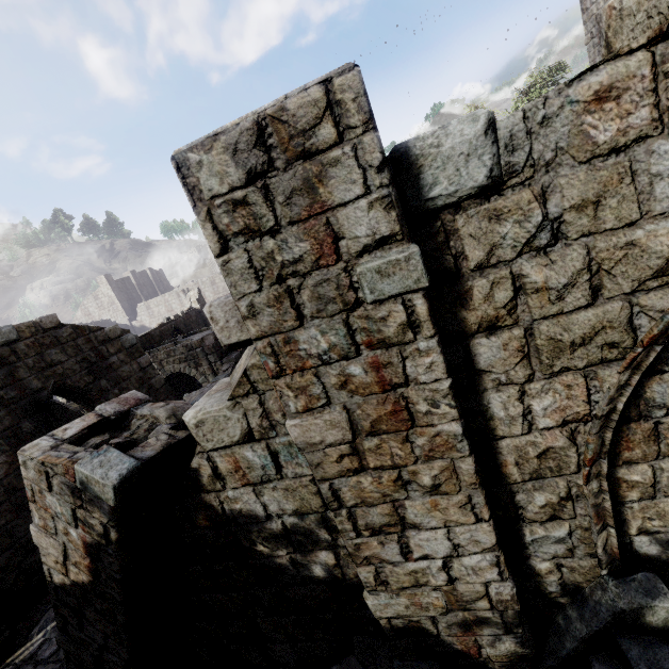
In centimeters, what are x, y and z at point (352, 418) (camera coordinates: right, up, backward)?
(13, -64, -262)

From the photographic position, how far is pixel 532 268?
93.9 inches

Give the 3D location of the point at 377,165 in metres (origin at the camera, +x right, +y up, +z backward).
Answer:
(0.25, 1.00, -2.02)

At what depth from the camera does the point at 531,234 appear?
7.59ft

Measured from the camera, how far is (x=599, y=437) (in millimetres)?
2719

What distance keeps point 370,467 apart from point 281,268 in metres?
1.70

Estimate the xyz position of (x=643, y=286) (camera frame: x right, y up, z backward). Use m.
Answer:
(2.09, 0.33, -2.30)

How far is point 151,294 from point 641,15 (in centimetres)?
5938

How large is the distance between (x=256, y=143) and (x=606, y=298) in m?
2.56

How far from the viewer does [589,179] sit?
84.9 inches

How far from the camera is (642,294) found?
7.61ft

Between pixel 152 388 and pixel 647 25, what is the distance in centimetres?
1442

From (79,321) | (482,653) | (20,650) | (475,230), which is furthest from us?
(79,321)

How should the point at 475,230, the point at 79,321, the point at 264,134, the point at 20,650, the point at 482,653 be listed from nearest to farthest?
the point at 264,134, the point at 475,230, the point at 482,653, the point at 20,650, the point at 79,321

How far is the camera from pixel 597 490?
2883mm

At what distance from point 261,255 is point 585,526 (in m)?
3.58

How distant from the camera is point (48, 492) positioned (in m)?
3.48

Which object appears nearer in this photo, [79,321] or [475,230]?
[475,230]

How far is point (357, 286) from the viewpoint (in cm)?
228

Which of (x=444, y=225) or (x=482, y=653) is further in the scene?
(x=482, y=653)

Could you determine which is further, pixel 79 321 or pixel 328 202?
pixel 79 321

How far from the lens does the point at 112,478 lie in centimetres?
304

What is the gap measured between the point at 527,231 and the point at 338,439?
2.03 m
